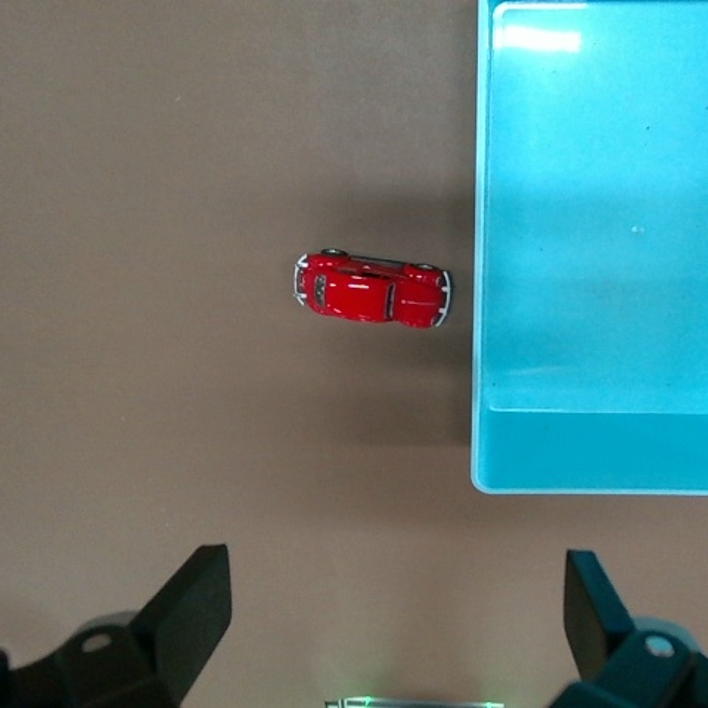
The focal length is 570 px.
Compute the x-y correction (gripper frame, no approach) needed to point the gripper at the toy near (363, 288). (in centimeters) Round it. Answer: 4 cm left, 8 cm up
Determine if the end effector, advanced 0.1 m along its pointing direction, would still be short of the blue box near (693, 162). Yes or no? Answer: yes
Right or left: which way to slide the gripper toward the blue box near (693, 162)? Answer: right
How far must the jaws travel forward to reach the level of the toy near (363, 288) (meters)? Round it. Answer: approx. 0.25 m
